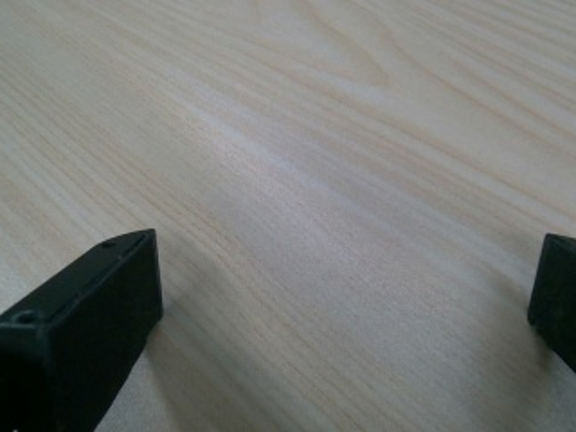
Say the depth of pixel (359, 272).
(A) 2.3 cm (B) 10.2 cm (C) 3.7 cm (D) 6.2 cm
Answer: (B)
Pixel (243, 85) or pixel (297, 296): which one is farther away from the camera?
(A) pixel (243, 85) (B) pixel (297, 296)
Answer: (A)
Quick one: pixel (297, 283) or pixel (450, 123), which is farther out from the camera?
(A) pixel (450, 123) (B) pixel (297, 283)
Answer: (A)
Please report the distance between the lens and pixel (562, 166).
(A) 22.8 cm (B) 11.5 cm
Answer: (B)
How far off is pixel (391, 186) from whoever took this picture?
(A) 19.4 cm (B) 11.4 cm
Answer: (B)
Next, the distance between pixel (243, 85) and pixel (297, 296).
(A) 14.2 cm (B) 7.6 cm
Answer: (B)
